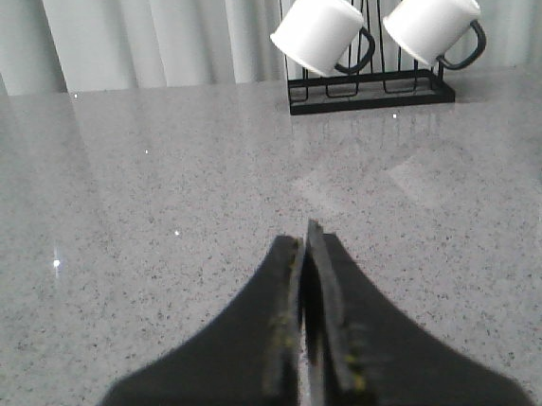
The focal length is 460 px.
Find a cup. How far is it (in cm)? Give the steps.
Position in the image: (320, 25)
Edges: (306, 67), (350, 3)
Span in the image = √((350 - 306)² + (67 - 3)²) = 78 px
True span ≈ 9.0 cm
Depth = focal length · true span / span in the image = 460 · 9.0 / 78 = 53.1 cm
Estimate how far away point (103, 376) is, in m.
0.262
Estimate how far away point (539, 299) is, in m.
0.291
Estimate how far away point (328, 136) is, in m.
0.552
